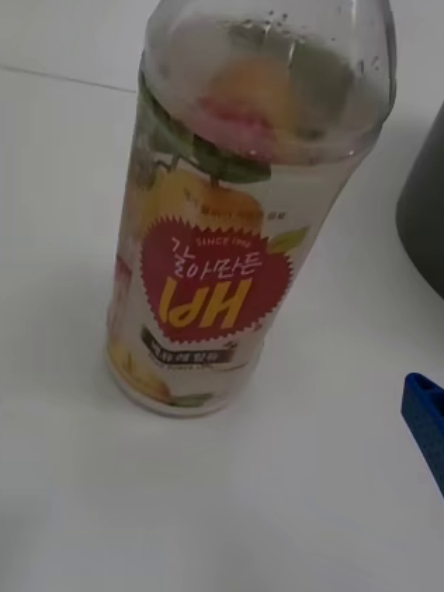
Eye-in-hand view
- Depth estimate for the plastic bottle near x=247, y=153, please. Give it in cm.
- 13.3 cm
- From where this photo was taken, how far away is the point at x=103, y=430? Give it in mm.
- 230 mm
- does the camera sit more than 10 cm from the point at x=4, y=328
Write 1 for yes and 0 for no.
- 1
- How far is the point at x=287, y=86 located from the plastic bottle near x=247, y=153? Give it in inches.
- 0.7 in
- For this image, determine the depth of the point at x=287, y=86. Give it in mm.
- 122 mm
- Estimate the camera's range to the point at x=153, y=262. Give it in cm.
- 17.6 cm
